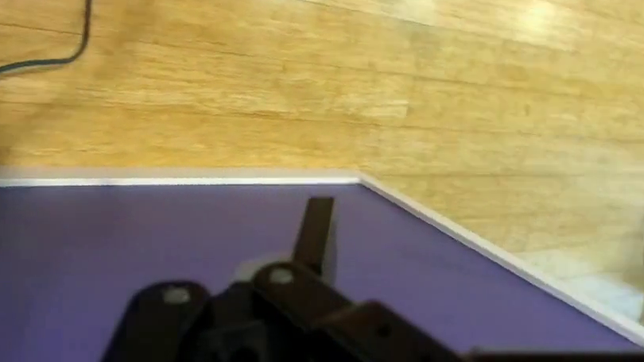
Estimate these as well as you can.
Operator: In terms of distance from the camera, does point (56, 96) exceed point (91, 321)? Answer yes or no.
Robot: yes
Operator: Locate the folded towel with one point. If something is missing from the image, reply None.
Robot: None
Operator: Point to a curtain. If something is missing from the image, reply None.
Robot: None
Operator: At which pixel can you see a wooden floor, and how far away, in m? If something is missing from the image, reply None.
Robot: (254, 67), 1.33 meters
